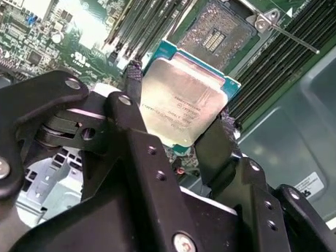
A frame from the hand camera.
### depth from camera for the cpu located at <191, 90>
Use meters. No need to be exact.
~0.14 meters

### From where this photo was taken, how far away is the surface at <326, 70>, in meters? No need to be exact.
~0.26 meters

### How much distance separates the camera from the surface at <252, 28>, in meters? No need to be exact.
~0.26 meters

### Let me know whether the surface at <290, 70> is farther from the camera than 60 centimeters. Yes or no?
no

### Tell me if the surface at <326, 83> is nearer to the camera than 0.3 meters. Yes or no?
yes

